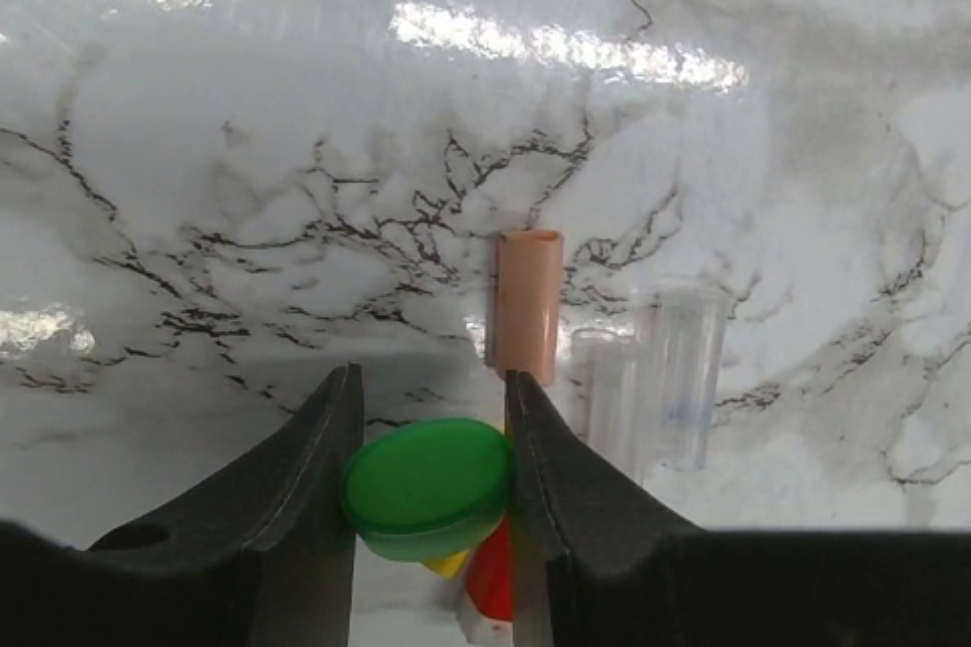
<question>Operator check: the small hollow orange pen cap at pixel (531, 254) left or right of TCP?</question>
<answer>right</answer>
<question>What side-to-side motion aligns the claw with the green cap at pixel (423, 491) in metres? Leave out the unit. Count left as positive.</question>
<answer>+0.001</answer>
<question>tcp to the small hollow orange pen cap at pixel (531, 254) along the approach axis, how far
Use metres. Leave out the unit.</question>
<answer>0.023</answer>
